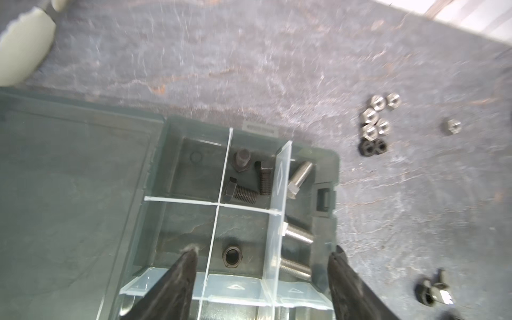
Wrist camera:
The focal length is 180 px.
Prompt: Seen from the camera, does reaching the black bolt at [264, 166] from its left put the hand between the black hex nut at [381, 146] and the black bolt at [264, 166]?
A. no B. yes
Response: A

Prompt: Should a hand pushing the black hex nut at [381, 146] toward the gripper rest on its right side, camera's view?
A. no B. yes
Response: B

